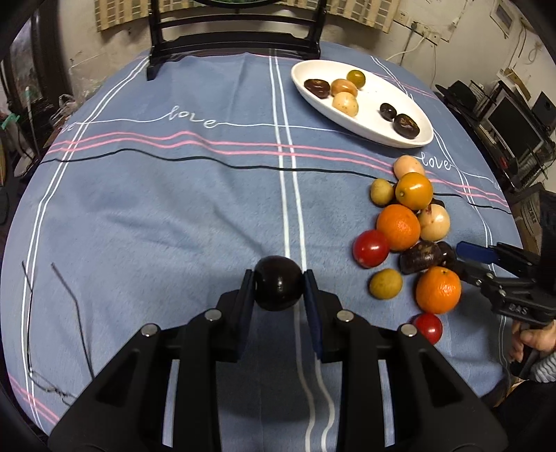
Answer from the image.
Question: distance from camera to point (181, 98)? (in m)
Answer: 0.250

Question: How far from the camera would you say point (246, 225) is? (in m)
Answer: 0.179

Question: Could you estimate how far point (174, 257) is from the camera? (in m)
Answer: 0.152

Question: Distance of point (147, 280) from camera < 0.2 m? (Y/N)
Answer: Y

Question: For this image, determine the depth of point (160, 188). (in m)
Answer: 0.173

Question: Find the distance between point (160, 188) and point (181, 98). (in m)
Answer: 0.169

